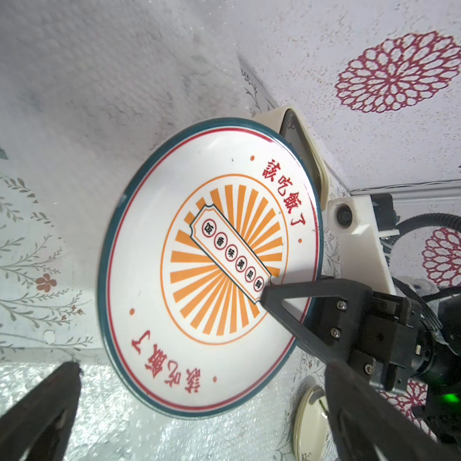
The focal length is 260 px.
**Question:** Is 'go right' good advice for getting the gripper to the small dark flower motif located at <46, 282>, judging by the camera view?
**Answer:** No

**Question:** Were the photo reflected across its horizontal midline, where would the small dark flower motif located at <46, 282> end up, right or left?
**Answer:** Left

